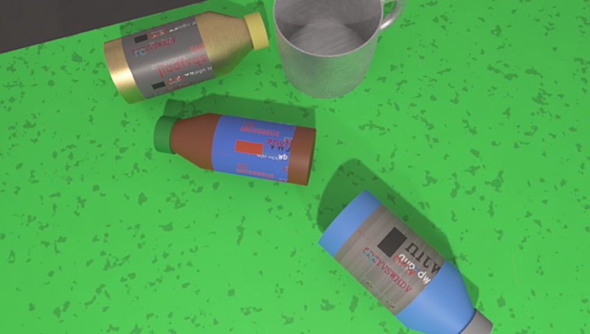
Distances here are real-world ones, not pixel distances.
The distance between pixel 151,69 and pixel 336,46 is 16.3 cm.
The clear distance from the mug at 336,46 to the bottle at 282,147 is 4.0 cm.
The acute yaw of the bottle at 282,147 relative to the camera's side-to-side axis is 10 deg.
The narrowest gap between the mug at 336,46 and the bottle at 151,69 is 0.8 cm.
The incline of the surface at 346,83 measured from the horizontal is 87 deg.
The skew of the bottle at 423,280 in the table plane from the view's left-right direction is 44 deg.
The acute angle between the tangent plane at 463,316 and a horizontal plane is 30 deg.
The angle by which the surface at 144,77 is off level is 56 deg.
